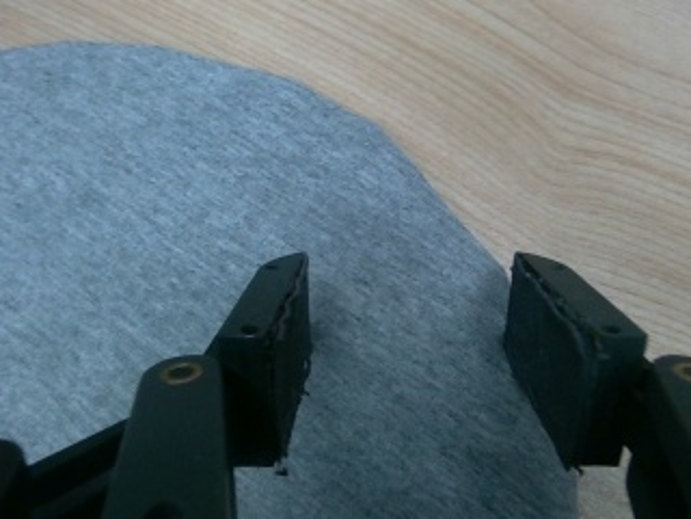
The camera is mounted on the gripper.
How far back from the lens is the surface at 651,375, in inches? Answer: Estimated at 2.5 in.
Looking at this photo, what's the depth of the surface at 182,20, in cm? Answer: Approximately 13.8 cm.
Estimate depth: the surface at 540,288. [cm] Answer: Close to 8.0 cm.
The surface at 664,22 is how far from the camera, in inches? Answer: Its depth is about 5.1 in.
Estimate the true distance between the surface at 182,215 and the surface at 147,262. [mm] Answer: The distance is about 14 mm.
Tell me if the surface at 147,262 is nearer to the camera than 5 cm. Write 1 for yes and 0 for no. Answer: 0
